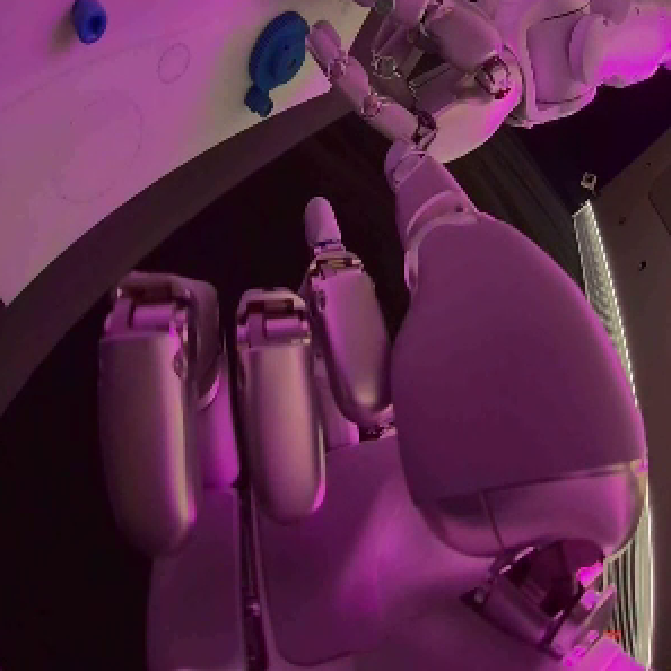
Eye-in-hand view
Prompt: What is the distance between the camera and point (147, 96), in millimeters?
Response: About 149 mm

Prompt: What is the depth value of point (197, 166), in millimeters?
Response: About 256 mm

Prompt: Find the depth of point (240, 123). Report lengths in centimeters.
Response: About 26.0 cm

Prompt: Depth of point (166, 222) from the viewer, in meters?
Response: About 0.277 m

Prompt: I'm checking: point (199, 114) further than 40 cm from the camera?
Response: No

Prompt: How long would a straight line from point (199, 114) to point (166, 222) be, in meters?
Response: About 0.106 m

